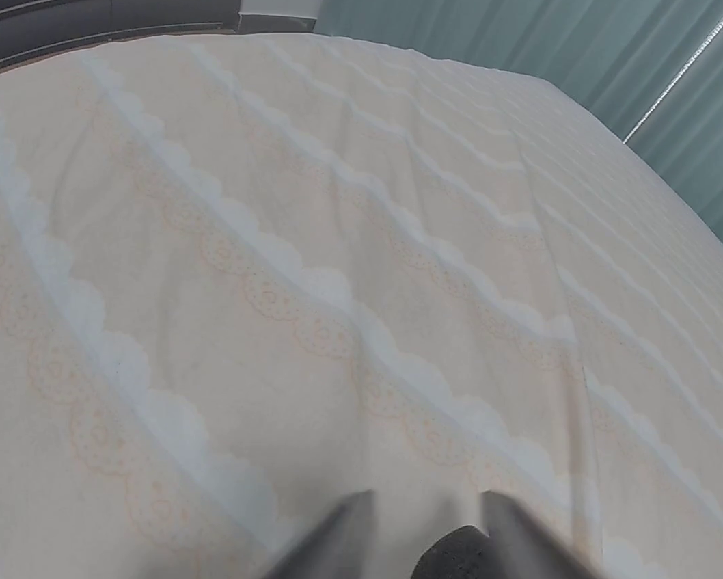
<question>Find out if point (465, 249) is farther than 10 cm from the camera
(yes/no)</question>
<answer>yes</answer>
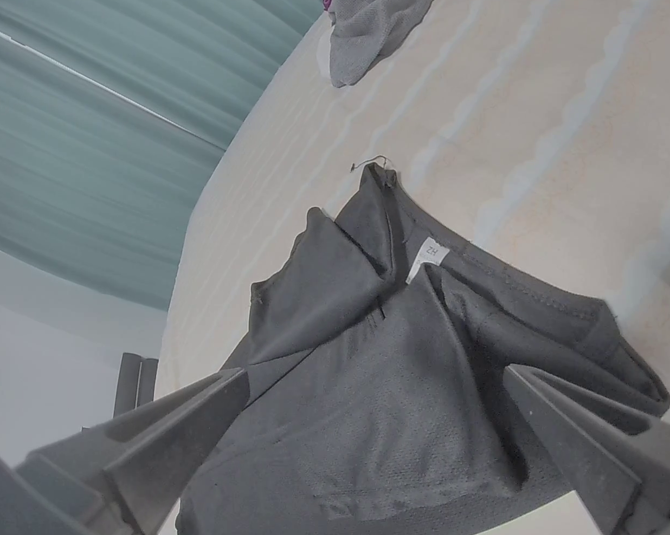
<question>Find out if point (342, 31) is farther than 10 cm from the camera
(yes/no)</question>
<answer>yes</answer>
